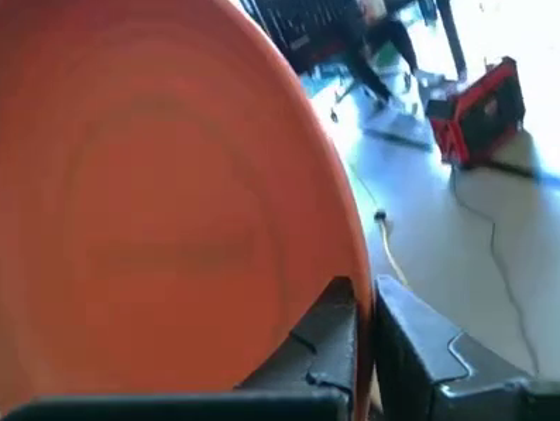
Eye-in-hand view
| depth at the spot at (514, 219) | 1.866m. |
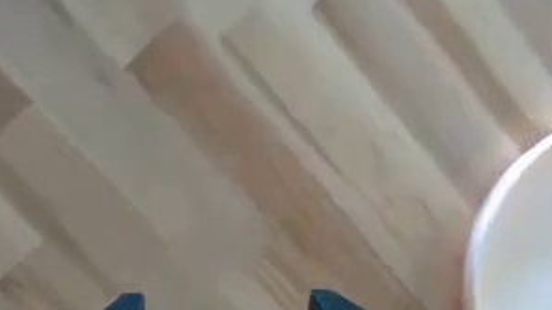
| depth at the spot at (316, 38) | 0.333m. |
